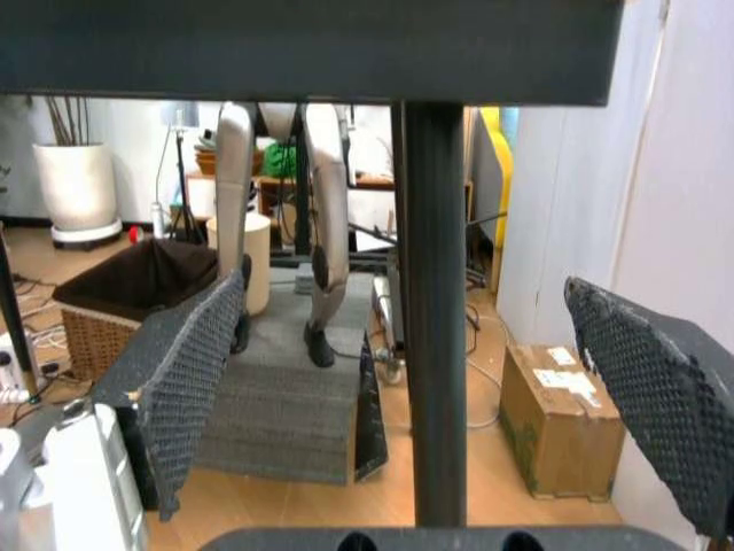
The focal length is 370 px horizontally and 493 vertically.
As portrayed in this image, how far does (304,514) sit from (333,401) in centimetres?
23.9

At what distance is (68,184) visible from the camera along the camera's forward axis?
2229 millimetres

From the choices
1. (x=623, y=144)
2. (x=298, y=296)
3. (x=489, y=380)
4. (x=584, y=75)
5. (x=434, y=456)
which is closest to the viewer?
(x=584, y=75)

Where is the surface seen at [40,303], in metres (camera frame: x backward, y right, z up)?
(-1.741, -1.553, -0.100)

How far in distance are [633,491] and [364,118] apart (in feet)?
6.53

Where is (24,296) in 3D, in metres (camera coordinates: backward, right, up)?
(-1.780, -1.667, -0.077)

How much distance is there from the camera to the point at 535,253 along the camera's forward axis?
56.00 inches

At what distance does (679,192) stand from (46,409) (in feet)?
5.71

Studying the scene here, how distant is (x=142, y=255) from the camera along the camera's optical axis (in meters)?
1.27

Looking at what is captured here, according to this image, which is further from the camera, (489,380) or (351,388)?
(489,380)

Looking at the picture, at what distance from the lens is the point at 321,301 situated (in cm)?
108.3

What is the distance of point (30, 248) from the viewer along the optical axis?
2368 mm

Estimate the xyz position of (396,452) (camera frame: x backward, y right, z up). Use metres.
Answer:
(-1.060, 0.089, -0.380)

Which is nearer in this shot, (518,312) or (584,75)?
(584,75)

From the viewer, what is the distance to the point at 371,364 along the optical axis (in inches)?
49.59

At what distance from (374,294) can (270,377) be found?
0.76 meters

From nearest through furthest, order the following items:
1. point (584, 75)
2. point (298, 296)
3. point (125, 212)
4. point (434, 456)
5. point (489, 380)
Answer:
point (584, 75), point (434, 456), point (489, 380), point (298, 296), point (125, 212)

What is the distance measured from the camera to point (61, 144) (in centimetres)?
235.2

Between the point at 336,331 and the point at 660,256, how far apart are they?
3.173 feet

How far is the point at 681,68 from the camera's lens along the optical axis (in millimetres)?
775

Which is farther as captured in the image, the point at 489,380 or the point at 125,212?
the point at 125,212

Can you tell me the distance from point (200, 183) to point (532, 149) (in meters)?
1.86

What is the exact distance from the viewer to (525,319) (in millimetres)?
1488
